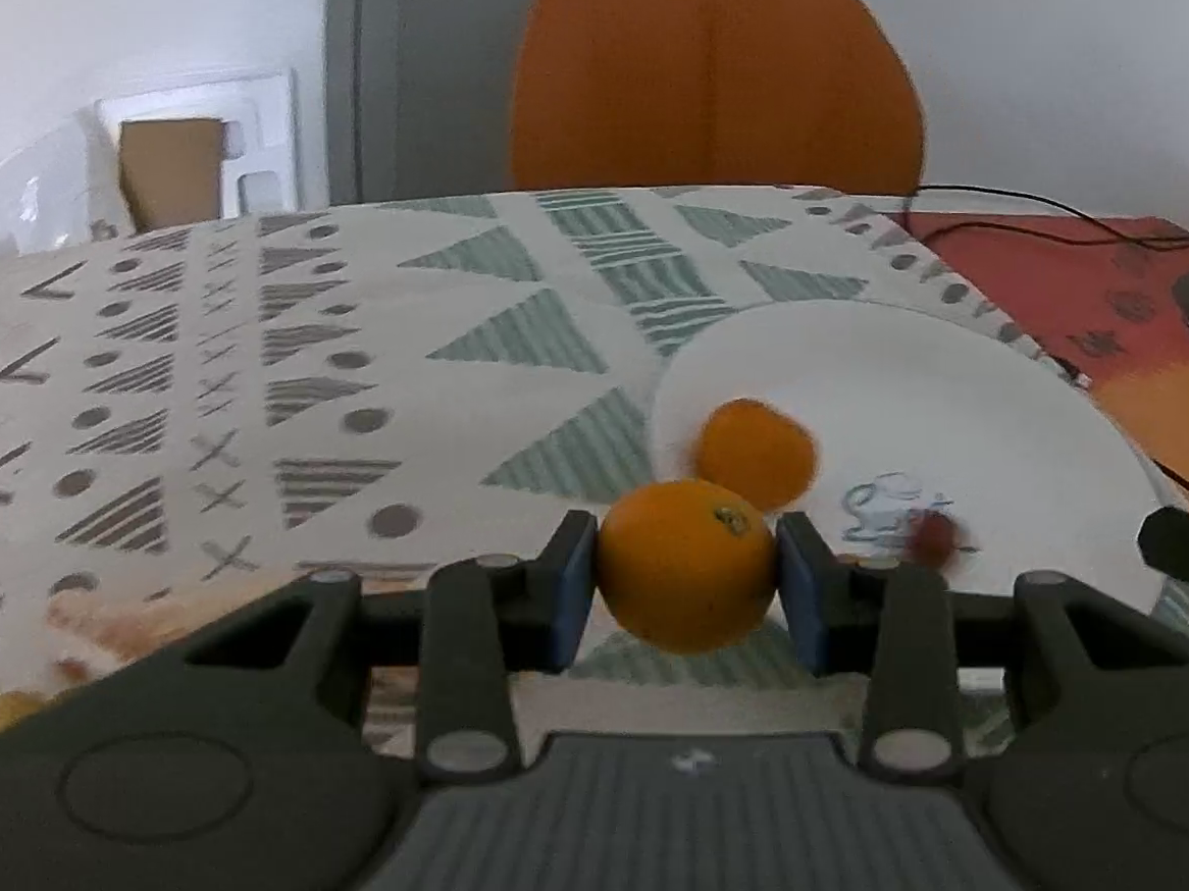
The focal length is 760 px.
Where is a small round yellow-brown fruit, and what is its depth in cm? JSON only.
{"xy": [684, 554], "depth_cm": 13.0}
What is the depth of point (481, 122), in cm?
159.4
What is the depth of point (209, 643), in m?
0.070
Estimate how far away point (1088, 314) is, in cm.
49.4
